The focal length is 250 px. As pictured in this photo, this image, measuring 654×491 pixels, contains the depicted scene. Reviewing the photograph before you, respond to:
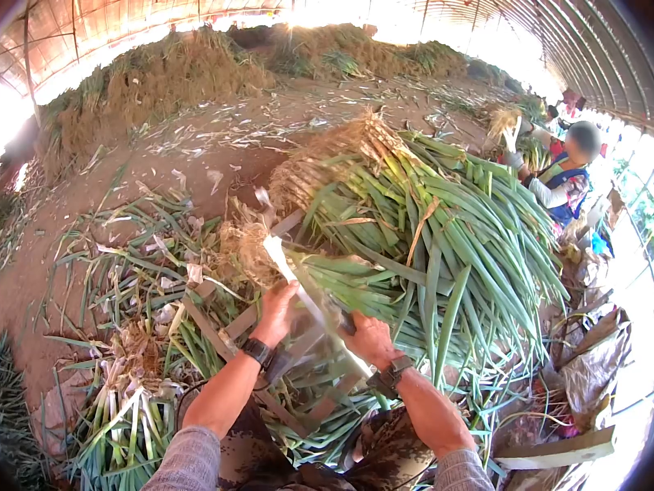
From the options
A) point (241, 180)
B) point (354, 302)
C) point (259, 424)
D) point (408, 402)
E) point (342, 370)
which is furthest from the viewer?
point (241, 180)

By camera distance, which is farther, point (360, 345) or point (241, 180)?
point (241, 180)

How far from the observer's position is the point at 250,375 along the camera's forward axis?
40.1 centimetres

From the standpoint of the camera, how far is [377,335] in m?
0.467

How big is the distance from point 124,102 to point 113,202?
1.227 meters

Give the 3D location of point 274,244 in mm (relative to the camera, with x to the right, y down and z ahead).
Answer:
(-117, -1, 558)

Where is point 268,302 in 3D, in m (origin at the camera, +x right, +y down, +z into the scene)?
(-0.121, 0.117, 0.502)

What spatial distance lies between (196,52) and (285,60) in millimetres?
1645

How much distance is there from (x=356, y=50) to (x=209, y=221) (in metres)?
4.234

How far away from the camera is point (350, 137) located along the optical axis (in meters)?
0.880

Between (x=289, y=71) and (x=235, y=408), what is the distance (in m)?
4.122

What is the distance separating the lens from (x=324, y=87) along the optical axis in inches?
116.42

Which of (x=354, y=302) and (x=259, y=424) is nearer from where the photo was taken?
(x=259, y=424)

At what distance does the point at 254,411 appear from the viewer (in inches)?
16.73

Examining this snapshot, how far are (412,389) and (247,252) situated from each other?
0.470 m

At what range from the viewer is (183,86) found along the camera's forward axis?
6.452ft

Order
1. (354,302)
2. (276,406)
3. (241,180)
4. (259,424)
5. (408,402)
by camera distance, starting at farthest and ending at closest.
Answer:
(241,180), (354,302), (276,406), (259,424), (408,402)

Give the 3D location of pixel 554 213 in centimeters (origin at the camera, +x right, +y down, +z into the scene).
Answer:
(129.2, -18.8, 97.3)

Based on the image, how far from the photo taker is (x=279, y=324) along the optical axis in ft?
1.561

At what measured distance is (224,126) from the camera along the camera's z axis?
189.1cm

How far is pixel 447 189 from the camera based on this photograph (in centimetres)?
60.3

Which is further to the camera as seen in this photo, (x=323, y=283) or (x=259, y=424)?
(x=323, y=283)

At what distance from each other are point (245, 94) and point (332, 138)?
83.82 inches
